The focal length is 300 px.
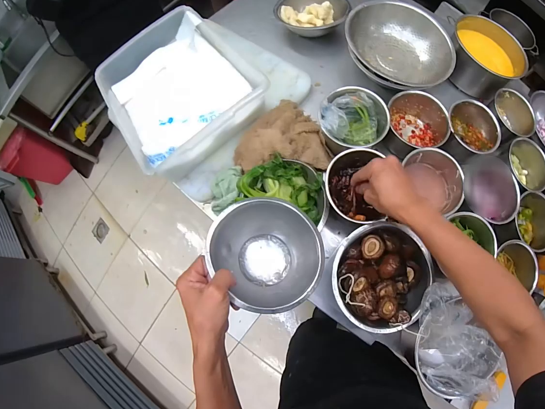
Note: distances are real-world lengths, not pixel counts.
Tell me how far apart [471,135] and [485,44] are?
0.257m

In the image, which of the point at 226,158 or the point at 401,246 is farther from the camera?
the point at 226,158

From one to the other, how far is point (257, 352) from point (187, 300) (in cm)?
103.3

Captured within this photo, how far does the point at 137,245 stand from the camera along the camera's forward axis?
137.6cm

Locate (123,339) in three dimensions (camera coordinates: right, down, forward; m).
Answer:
(-0.795, 0.646, 1.272)

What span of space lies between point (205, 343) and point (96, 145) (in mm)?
1548

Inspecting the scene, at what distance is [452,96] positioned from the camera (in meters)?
0.567

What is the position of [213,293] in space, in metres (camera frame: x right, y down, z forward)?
(-0.071, 0.101, 0.333)

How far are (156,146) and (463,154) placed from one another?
0.599 meters

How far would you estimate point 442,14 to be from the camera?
107.4 cm

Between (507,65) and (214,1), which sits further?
(214,1)

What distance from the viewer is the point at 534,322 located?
0.212 metres

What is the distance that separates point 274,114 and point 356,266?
1.016ft

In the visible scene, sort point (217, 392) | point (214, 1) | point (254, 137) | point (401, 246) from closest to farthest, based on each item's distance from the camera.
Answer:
point (217, 392)
point (401, 246)
point (254, 137)
point (214, 1)

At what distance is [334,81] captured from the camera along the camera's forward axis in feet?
1.956

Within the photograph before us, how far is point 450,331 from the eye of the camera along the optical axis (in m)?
0.376

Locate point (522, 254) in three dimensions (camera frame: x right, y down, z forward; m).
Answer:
(0.492, 0.093, 0.431)

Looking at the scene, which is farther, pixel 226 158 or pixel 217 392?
pixel 226 158

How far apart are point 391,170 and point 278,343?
1.098 meters

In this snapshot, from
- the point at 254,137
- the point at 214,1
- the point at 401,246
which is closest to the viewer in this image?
the point at 401,246

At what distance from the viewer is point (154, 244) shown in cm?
138.8

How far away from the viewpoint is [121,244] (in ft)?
4.492

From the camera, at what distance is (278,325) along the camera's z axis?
4.131 feet
